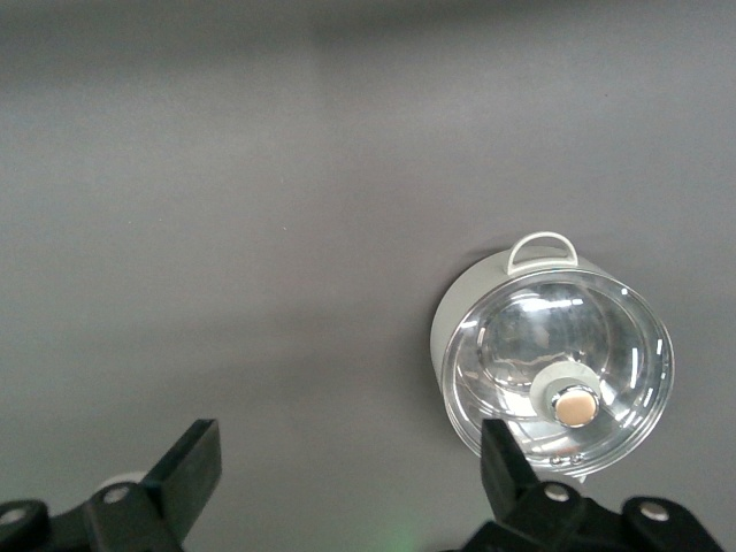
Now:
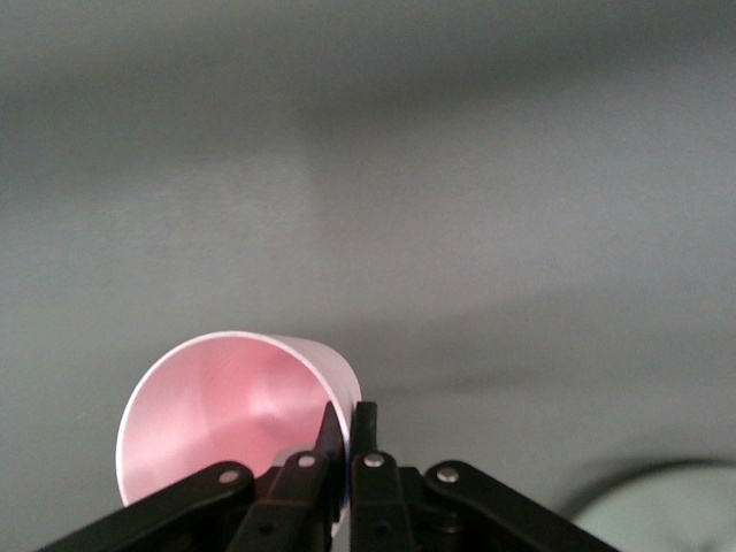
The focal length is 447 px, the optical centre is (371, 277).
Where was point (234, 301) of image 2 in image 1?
[264, 146]
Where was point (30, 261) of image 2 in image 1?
[129, 114]
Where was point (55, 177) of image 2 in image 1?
[149, 58]
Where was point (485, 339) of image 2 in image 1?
[414, 176]
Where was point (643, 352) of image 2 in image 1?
[501, 187]
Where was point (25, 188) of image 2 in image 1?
[128, 64]
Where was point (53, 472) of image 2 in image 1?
[140, 256]
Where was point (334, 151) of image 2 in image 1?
[330, 54]
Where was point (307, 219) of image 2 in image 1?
[312, 96]
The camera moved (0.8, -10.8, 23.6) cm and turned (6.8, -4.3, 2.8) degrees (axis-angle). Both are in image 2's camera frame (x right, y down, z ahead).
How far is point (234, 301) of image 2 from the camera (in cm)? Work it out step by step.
Same point in image 1: (264, 146)
Lens distortion: small
Without the rotation = (264, 146) rotated by (-6.8, 4.3, -2.8) degrees = (297, 208)
Parallax in y = 208 - 301 = -93 px
Pixels from centre = 208 - 277 = -69 px
Depth = (focal length × move down - pixels from centre × move ahead) / parallax = (447 × (-10.8) - (-69) × 23.6) / (-93) = (-4827.6 - (-1628.4)) / (-93) = -3199.2 / (-93) = 34.4 cm
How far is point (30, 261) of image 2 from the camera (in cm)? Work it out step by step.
Same point in image 1: (129, 114)
Lens distortion: small
Without the rotation = (129, 114) rotated by (-6.8, 4.3, -2.8) degrees = (172, 187)
Parallax in x = 172 - 30 = 142 px
Pixels from centre = 172 - 371 = -199 px
Depth = (focal length × move right - pixels from centre × move ahead) / parallax = (447 × 0.8 - (-199) × 23.6) / 142 = (357.6 - (-4696.4)) / 142 = 5054 / 142 = 35.6 cm
